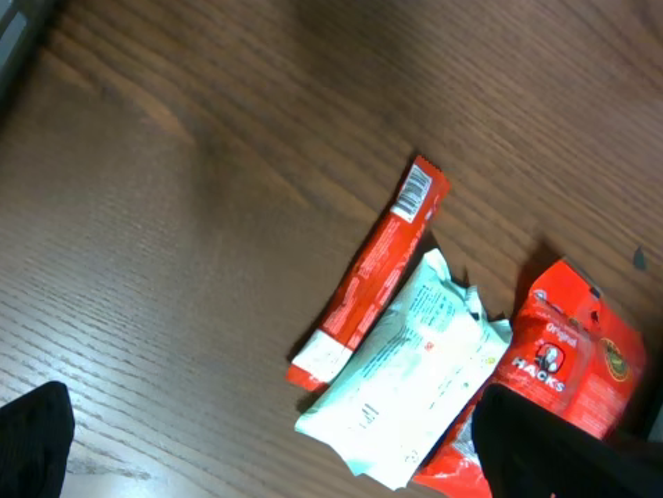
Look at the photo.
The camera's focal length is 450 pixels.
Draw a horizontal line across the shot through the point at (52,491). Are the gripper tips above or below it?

above

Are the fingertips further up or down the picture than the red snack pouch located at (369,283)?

down

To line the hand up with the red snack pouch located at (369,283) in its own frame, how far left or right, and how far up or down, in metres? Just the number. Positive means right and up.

(0.060, -0.064)

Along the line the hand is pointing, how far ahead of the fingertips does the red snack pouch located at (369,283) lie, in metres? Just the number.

0.161

